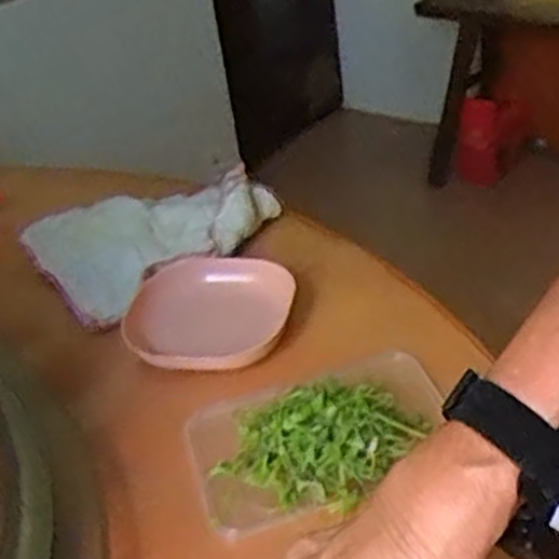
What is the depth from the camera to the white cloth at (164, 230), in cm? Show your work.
Edges: (50, 283), (242, 165)
Real size across the line of sight ≈ 20.6 cm
Apparent size = √((242 − 50)² + (283 − 165)²) = 225 px
Focal length ≈ 820 px
Distance from the camera = focal length × real size / apparent size = 820 × 20.6 / 225 = 75.1 cm
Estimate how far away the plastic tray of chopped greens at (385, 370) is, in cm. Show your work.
Edges: (195, 476), (441, 401)
Real size across the line of sight ≈ 16.7 cm
Apparent size = √((441 − 195)² + (476 − 401)²) = 257 px
Distance from the camera = focal length × real size / apparent size = 820 × 16.7 / 257 = 53.3 cm
